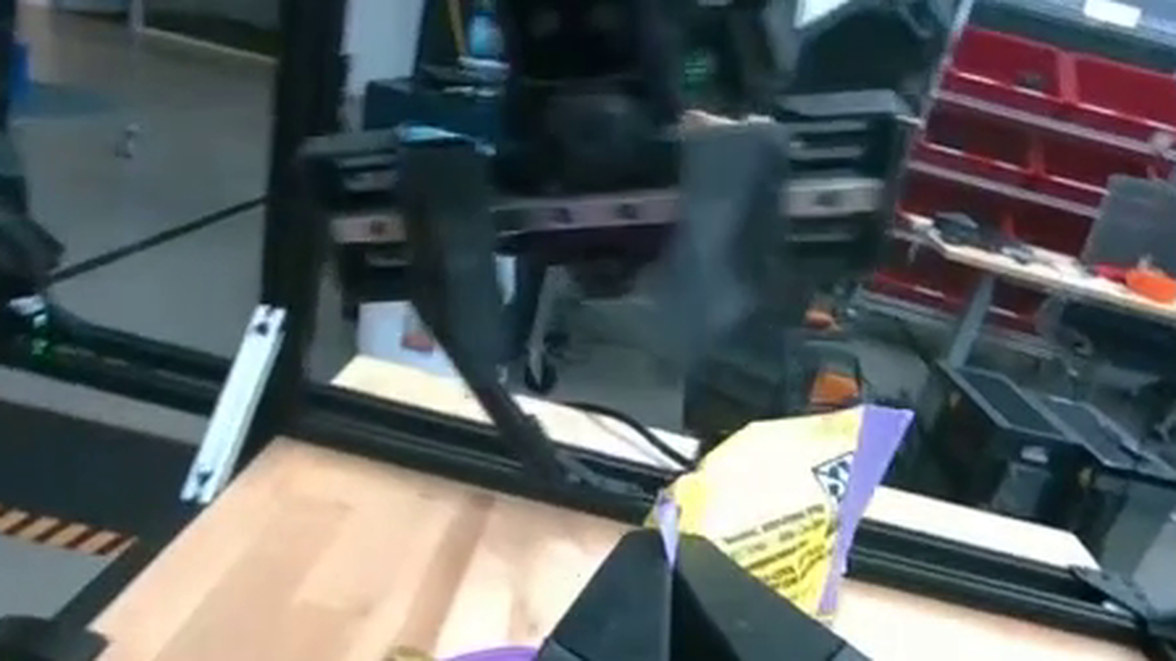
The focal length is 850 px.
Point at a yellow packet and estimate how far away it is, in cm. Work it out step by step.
Pixel: (775, 494)
Edges: (709, 453), (860, 513)
Apparent size = sqrt((860 - 709)**2 + (513 - 453)**2) = 162 px
Real size ~ 2.7 cm
Depth = focal length * real size / apparent size = 850 * 2.7 / 162 = 14.2 cm
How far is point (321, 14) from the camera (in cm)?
55.4
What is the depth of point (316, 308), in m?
0.658
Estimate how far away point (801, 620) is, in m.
0.080
